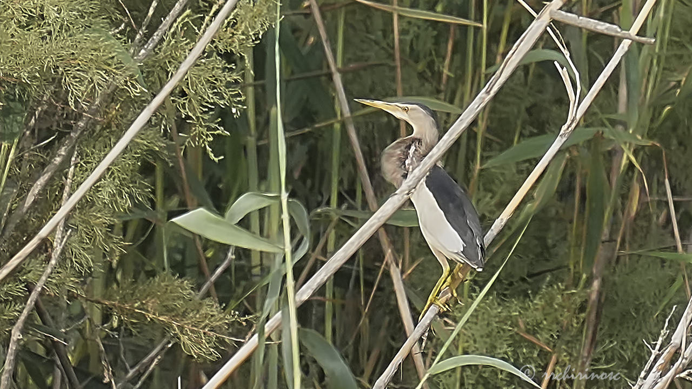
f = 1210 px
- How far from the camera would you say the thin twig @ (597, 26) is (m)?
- 1.22 m
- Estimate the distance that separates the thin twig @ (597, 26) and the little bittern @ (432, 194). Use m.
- 0.28 m
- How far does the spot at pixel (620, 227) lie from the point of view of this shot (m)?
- 1.65 m
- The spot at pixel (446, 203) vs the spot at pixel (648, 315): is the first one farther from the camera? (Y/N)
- N
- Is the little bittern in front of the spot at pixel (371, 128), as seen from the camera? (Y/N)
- Y
